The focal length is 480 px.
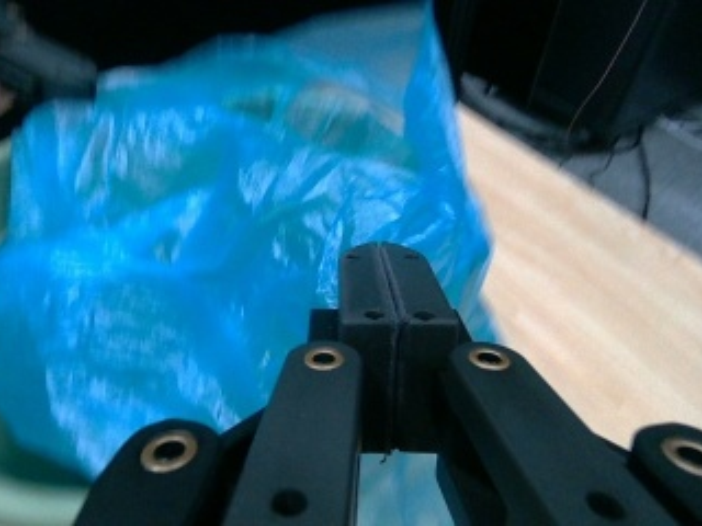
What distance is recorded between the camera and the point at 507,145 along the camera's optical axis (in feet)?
1.90

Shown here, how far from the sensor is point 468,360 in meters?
0.07

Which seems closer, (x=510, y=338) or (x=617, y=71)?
(x=510, y=338)

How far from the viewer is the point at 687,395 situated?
0.36 m

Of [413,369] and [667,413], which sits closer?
[413,369]

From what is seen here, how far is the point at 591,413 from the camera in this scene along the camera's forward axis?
1.128ft

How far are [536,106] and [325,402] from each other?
1.75 m

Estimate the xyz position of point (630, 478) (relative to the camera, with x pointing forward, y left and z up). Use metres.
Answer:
(0.049, -0.028, -0.022)

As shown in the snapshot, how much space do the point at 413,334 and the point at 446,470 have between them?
0.073 feet

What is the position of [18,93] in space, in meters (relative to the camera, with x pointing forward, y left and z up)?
(0.208, 0.151, 0.077)

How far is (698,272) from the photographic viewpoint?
44.3cm

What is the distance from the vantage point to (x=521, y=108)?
1670 millimetres

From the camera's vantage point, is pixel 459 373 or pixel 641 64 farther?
pixel 641 64

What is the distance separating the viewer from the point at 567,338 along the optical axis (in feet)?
1.27

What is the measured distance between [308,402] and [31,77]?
0.22 m

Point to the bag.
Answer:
(196, 253)

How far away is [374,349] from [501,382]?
21 mm

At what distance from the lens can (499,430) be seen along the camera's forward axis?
5.7 centimetres
